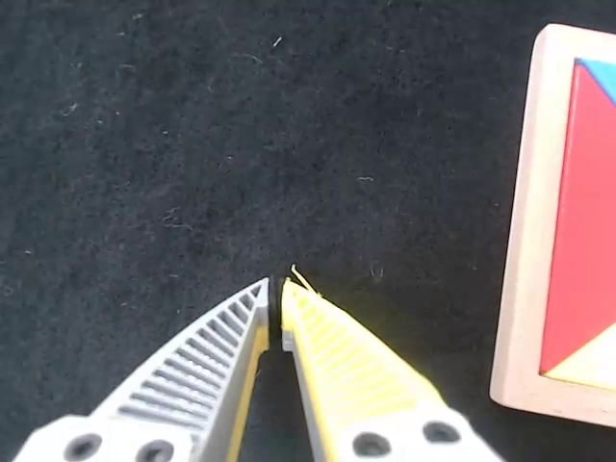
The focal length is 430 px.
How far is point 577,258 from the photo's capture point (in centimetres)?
13.5

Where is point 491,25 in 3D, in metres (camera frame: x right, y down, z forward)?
(0.063, -0.071, 0.150)

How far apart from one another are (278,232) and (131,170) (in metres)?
0.05

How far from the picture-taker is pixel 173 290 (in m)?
0.14

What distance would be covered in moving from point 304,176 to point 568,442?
115 millimetres

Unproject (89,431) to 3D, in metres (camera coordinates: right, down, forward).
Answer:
(-0.037, 0.034, 0.074)

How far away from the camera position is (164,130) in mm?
146

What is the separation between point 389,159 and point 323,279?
4.5 cm

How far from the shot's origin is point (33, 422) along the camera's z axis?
13.4 centimetres

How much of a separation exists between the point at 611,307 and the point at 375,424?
3.93 inches

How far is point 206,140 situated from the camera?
145mm

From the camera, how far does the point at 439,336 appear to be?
136 millimetres

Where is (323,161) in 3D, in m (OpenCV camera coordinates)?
(0.005, -0.023, 0.144)

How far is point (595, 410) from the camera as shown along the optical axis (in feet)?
0.42

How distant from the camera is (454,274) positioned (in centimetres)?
13.9

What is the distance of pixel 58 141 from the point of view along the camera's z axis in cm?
14.6

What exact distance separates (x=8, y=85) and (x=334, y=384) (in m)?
0.15

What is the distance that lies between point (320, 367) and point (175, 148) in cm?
8.9
